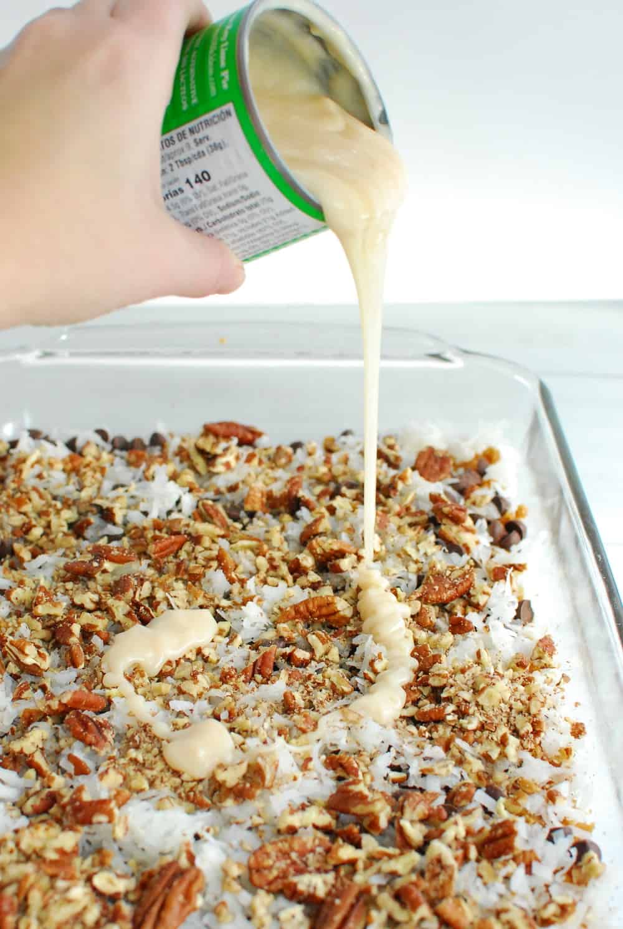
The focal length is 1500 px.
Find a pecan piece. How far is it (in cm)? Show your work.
Pixel: (288, 861)
Edge pixels: (249, 877), (330, 844)
Span in pixels = √((330 − 249)² + (877 − 844)²) = 87 px
Actual span ≈ 2.8 cm
Depth = focal length × actual span / span in pixels = 1500 × 2.8 / 87 = 48.3 cm
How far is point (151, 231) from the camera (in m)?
0.486
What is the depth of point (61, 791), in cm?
49.9
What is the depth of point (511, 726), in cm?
53.7
